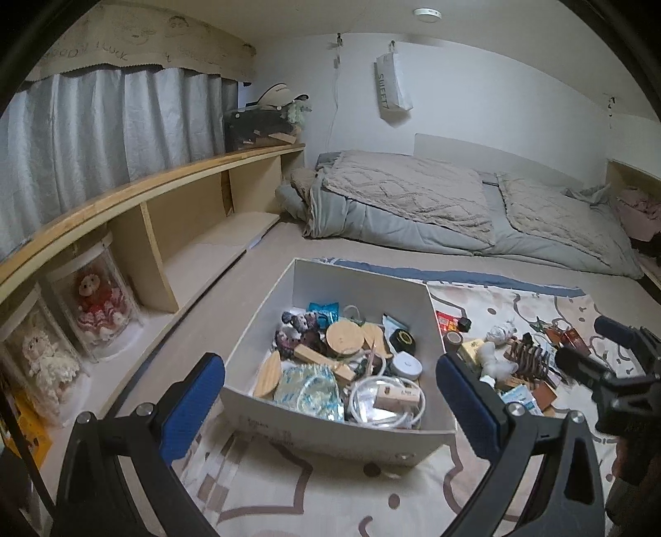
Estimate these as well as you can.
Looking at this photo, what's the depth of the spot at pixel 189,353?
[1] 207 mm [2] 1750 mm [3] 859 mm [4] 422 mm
[4] 422 mm
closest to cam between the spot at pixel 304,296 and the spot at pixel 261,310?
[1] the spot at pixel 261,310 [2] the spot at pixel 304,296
[1] the spot at pixel 261,310
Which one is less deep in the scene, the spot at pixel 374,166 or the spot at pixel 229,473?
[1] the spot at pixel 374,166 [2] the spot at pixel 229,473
[2] the spot at pixel 229,473
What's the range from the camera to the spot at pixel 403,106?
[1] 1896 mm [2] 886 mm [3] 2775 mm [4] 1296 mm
[2] 886 mm
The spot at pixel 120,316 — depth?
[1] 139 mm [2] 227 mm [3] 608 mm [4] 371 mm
[4] 371 mm
